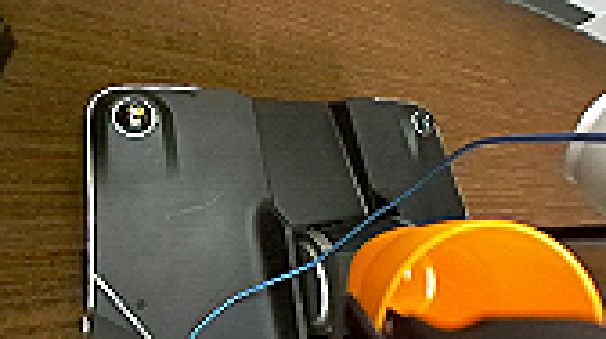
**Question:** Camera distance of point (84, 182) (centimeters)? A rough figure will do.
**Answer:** 45 centimeters.

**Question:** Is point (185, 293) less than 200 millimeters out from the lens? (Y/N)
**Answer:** N.

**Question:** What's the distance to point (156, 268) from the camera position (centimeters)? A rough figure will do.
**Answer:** 38 centimeters.

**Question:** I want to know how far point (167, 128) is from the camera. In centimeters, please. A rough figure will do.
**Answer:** 44 centimeters.

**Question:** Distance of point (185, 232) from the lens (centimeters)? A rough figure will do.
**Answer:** 41 centimeters.

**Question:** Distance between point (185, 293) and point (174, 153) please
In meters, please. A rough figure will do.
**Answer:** 0.18 meters.

